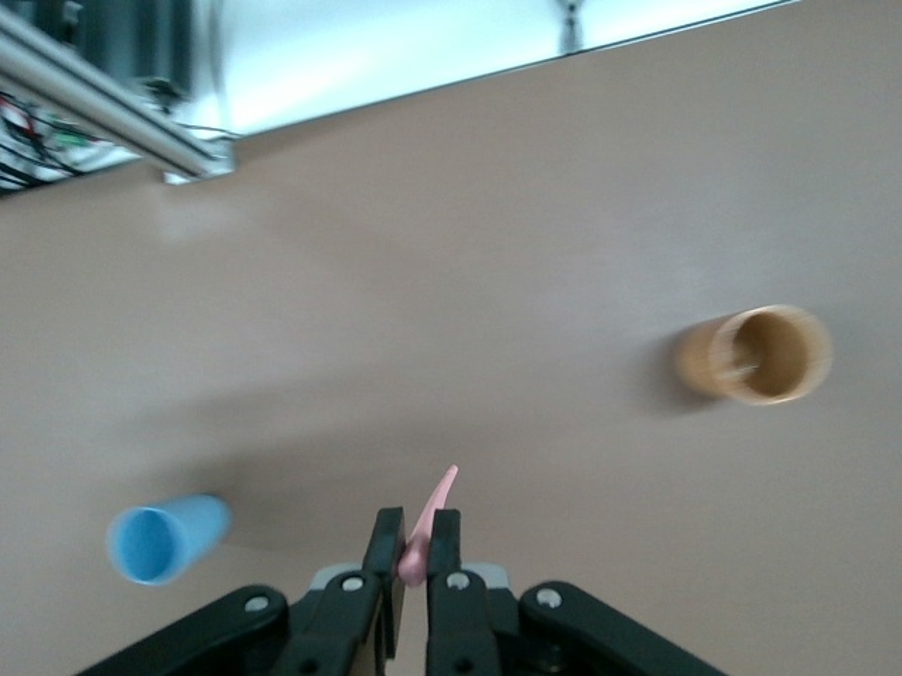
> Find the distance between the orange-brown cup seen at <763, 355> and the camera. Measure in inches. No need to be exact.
approximately 21 inches
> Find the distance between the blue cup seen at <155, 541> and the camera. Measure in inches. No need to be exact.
approximately 23 inches
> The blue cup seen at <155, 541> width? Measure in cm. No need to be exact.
approximately 8 centimetres
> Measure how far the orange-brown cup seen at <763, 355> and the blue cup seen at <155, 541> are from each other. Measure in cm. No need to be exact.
approximately 67 centimetres
